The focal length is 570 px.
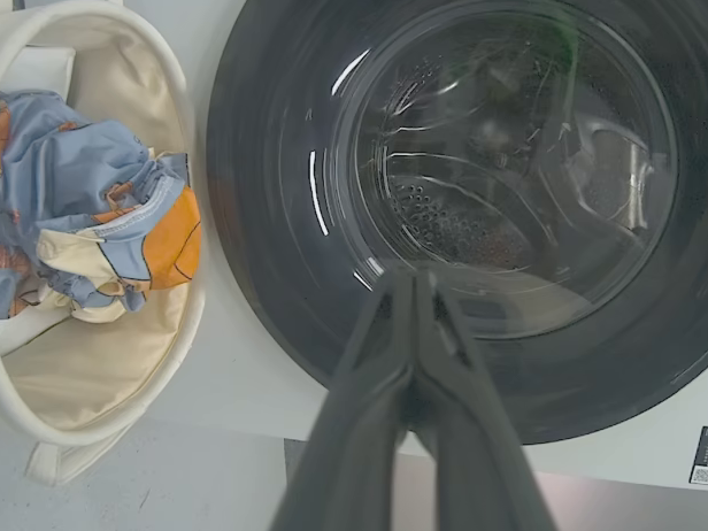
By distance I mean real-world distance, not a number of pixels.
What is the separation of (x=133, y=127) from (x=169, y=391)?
30.5 cm

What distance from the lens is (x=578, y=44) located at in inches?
17.76

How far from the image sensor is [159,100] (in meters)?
0.467

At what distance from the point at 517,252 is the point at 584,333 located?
0.308 ft

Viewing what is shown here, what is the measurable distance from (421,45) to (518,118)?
111 millimetres

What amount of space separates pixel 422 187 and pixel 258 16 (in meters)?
0.211

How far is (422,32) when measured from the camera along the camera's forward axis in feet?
1.600

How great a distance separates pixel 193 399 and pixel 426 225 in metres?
0.319

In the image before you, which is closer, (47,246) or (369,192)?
(47,246)

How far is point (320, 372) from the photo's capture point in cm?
52.5

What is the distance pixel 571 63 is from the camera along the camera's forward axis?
0.462m

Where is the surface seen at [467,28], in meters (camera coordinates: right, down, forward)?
(0.098, -0.206, 0.474)

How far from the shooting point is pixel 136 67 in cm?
44.9

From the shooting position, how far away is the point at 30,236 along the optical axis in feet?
1.293

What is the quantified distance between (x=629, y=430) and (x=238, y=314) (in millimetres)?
407

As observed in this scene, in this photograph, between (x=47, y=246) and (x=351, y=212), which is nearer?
(x=47, y=246)

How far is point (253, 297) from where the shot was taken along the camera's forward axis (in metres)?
0.529

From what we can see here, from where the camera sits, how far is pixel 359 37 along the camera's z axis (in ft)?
1.606

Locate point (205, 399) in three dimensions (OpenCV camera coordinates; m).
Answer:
(-0.156, 0.143, 0.643)

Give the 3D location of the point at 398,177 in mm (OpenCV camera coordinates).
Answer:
(43, -84, 549)

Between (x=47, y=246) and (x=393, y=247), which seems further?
(x=393, y=247)
